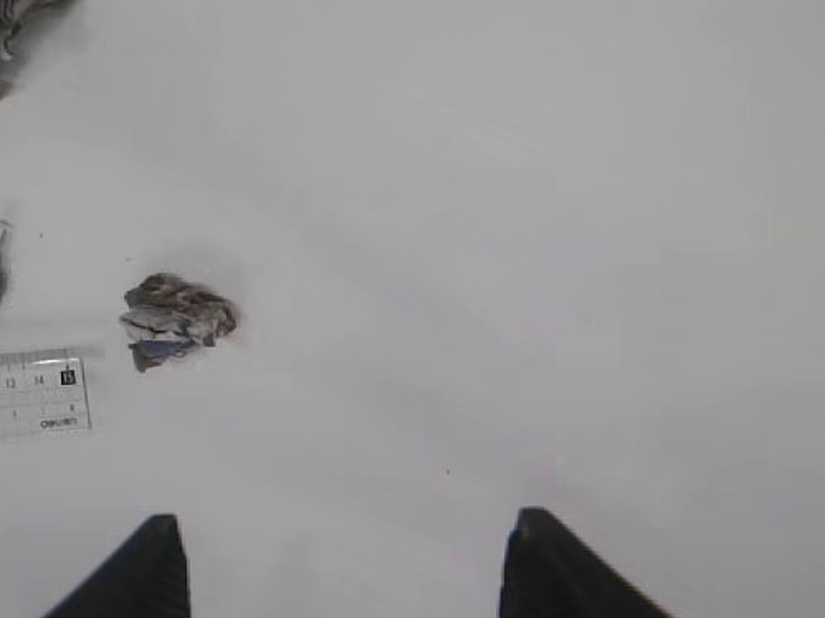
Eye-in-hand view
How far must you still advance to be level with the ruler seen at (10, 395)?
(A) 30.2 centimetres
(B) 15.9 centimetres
(B) 15.9 centimetres
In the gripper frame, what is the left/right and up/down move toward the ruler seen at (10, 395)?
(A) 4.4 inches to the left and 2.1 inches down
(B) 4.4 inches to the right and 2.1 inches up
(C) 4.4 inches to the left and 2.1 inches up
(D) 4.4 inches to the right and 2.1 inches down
(A) 4.4 inches to the left and 2.1 inches down
